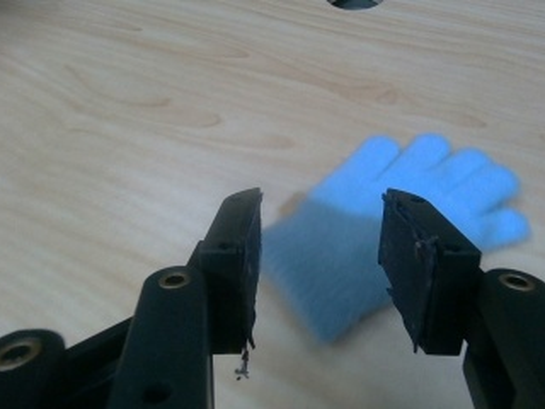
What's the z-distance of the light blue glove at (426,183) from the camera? It's 17.9cm away.
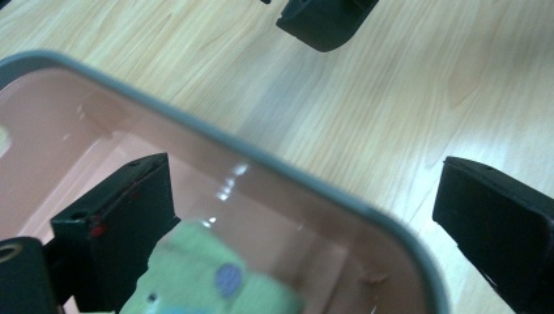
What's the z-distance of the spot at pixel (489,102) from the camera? It's 22.8cm away.
